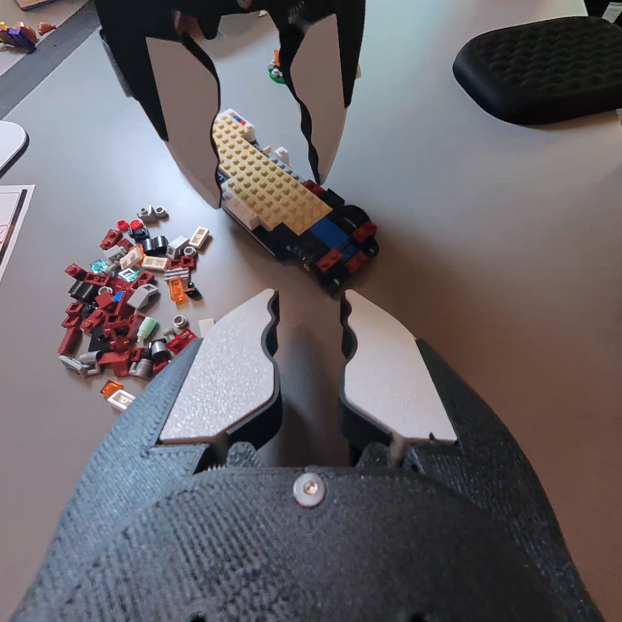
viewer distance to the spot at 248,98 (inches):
10.1
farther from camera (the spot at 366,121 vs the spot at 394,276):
spot at 366,121
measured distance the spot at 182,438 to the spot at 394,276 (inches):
6.2
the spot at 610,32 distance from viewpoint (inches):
10.3
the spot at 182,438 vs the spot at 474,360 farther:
spot at 474,360
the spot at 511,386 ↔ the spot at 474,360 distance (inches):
0.9
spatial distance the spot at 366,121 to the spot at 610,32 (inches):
10.7
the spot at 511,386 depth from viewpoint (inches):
6.0
